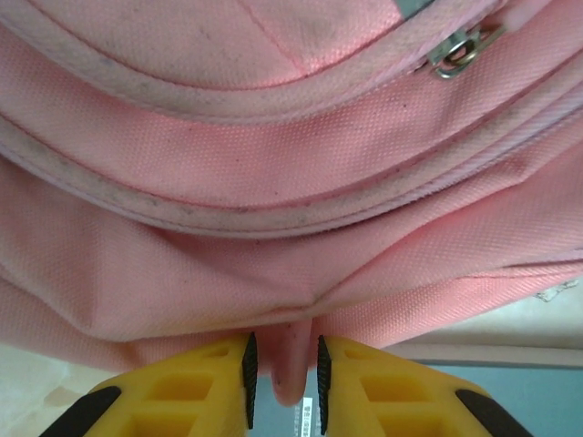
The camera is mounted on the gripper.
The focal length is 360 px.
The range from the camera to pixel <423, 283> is 0.08 meters.
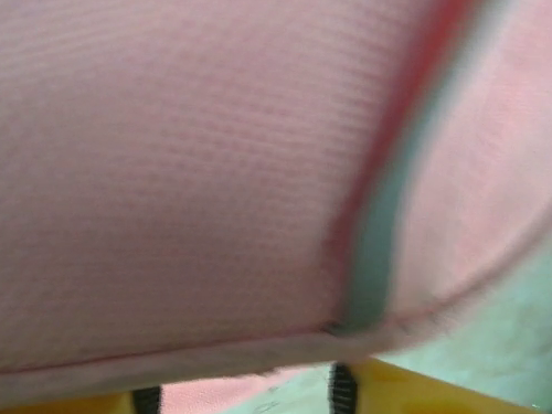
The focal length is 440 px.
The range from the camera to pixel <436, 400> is 0.07 meters.
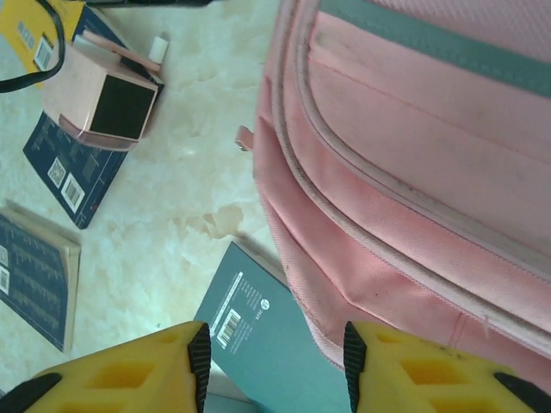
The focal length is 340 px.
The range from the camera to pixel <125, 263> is 0.33 meters.
